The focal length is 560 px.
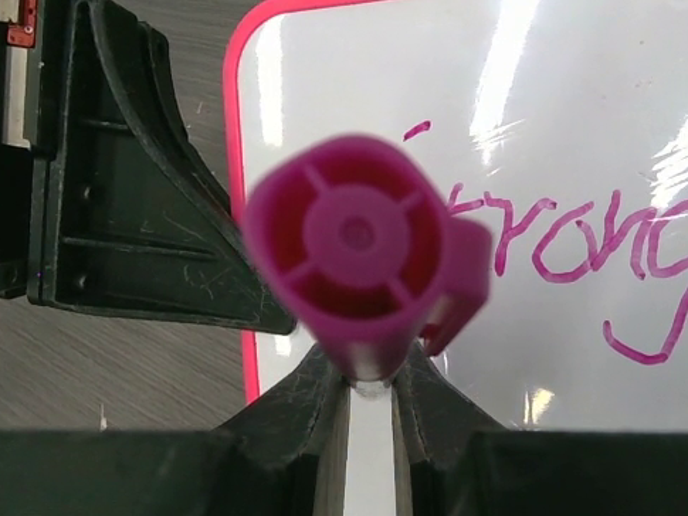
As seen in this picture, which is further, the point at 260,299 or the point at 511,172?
the point at 260,299

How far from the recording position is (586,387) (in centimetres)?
16.1

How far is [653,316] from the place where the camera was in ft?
0.49

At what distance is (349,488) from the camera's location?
8.04 inches

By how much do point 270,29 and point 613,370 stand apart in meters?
0.15

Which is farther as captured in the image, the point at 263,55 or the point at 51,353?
the point at 51,353

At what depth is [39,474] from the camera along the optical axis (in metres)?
0.03

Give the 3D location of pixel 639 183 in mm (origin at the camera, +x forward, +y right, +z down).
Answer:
(147, 81, -20)

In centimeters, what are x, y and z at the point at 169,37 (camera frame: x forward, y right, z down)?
(49.9, -15.1, -19.2)

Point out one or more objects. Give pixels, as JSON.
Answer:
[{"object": "magenta marker", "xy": [352, 241]}]

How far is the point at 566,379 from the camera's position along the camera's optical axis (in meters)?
0.16

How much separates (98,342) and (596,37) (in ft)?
1.19

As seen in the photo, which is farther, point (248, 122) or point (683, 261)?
point (248, 122)

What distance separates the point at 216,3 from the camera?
49.0cm

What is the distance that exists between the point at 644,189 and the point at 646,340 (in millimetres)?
43

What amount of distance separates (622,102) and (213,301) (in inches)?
5.52

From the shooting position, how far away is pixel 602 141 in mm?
149

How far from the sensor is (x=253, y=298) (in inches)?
7.56
